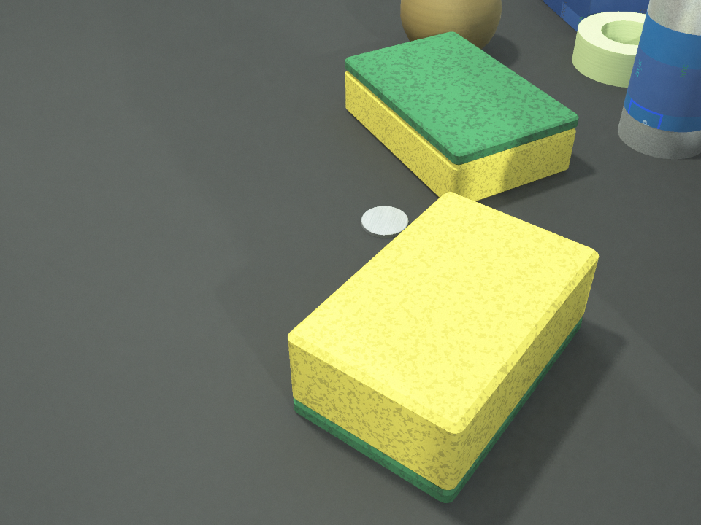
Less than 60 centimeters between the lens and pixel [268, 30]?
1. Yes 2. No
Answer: 1
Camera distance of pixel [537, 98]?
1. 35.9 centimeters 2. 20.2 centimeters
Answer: 1
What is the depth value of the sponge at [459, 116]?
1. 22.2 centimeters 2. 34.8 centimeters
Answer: 2
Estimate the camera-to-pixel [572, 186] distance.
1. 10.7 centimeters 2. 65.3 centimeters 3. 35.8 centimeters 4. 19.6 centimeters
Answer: 3
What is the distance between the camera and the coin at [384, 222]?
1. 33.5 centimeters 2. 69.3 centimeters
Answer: 1
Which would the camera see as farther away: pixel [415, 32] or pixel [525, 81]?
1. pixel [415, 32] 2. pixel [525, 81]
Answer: 1
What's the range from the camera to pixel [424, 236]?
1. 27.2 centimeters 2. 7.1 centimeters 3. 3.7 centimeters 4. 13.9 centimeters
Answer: 1
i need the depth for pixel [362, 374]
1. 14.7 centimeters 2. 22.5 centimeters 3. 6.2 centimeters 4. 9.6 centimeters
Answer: 2
